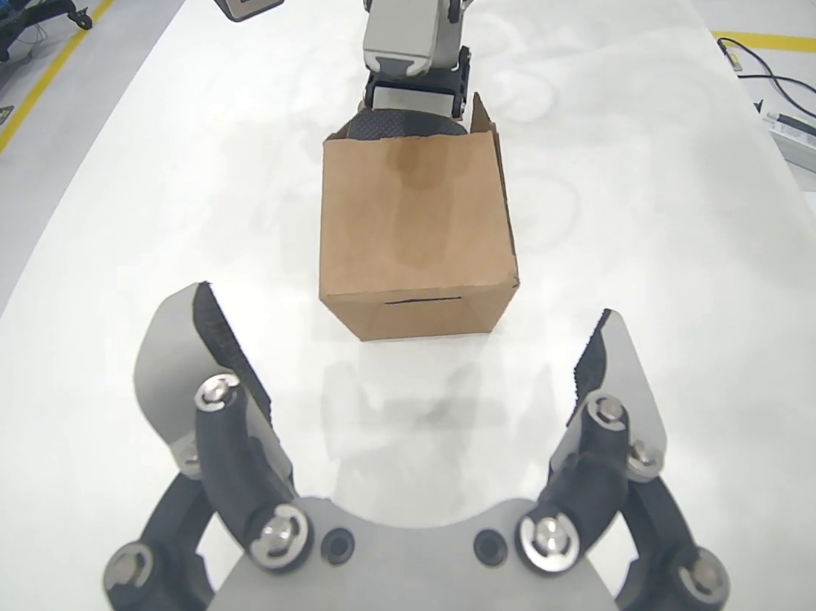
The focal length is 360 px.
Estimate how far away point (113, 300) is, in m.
0.24
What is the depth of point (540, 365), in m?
0.20
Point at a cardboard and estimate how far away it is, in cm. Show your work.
Location: (418, 252)
Edges: (320, 238), (507, 210)
Size in pixels = sqrt((507 - 320)^2 + (238 - 210)^2) = 189 px
Physical size: about 8.1 cm
Distance = focal length * physical size / size in pixels = 360 * 8.1 / 189 = 15.4 cm
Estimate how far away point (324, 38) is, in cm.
35.6
